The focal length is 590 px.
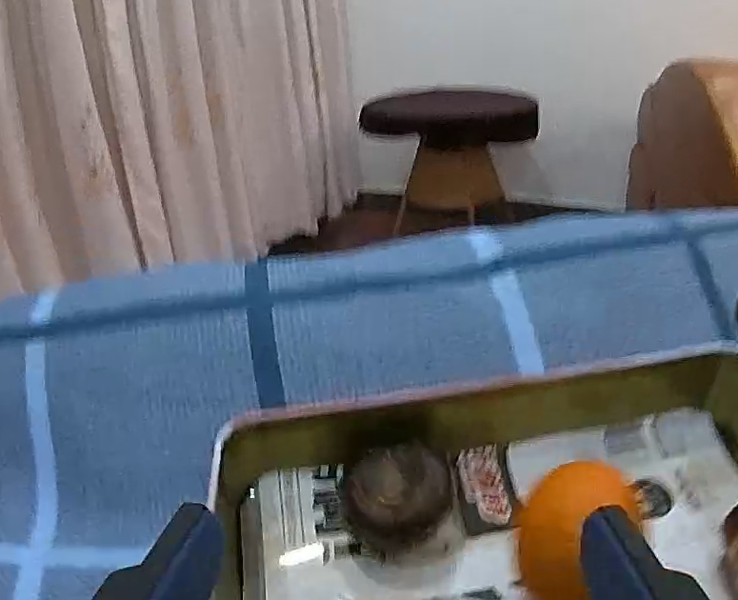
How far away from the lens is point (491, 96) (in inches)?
77.96

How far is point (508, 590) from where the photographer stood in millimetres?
166

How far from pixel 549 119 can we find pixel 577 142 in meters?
0.15

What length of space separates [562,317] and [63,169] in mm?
1235

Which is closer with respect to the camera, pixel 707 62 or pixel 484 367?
pixel 484 367

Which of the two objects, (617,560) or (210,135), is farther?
(210,135)

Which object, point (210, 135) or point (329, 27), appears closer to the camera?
point (210, 135)

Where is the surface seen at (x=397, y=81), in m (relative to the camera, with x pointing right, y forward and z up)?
(0.113, 2.369, 0.931)

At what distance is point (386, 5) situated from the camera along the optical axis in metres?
2.22

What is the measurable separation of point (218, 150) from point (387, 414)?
1.66 metres

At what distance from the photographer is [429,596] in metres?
0.17

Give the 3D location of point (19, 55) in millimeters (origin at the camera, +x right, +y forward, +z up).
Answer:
(-729, 991, 527)

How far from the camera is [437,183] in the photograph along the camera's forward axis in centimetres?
197.1

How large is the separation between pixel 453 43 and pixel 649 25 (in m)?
0.80

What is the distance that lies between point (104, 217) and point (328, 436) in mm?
1203

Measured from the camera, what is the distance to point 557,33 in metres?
2.07

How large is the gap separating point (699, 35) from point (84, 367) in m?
2.39

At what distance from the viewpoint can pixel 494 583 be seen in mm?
169

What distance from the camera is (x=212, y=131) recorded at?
65.68 inches

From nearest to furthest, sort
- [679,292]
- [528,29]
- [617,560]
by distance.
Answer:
[617,560], [679,292], [528,29]

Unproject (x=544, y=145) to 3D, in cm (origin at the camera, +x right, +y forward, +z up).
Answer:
(72.2, 231.8, 65.8)

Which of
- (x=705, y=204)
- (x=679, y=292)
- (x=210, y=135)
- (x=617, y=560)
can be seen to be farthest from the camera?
(x=210, y=135)

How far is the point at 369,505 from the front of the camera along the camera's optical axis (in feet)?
0.58
